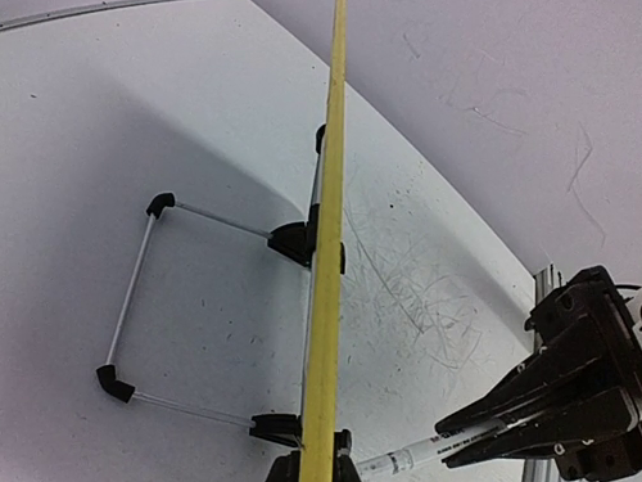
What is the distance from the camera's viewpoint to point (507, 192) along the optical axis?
0.679 meters

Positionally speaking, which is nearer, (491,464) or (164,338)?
(164,338)

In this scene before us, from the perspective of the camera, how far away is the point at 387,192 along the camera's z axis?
54.5 centimetres

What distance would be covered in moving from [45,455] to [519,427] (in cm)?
23.5

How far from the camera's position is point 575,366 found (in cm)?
15.8

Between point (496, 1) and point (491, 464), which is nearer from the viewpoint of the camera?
point (491, 464)

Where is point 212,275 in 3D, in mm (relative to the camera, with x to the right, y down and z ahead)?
(-81, 26, 319)

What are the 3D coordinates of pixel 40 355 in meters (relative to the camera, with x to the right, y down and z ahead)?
(-0.162, 0.065, 0.211)

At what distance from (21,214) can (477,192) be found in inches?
25.60

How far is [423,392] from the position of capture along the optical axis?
38.1 cm

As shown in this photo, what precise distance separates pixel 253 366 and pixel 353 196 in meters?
0.255

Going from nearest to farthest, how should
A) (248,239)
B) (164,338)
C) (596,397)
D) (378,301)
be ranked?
1. (596,397)
2. (164,338)
3. (248,239)
4. (378,301)

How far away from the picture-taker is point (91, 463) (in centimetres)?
19.6

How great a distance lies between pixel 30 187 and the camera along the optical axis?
0.856 ft

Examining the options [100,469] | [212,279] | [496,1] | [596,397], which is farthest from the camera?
[496,1]

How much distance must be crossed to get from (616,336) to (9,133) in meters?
0.406

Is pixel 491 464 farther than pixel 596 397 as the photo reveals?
Yes

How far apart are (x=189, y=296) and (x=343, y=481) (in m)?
0.242

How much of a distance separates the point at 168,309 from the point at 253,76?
34.6cm

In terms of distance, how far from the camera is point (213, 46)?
19.88 inches

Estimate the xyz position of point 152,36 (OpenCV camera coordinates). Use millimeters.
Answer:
(-195, -237, 444)

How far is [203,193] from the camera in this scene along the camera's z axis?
359 mm

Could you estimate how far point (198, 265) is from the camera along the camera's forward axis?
317mm
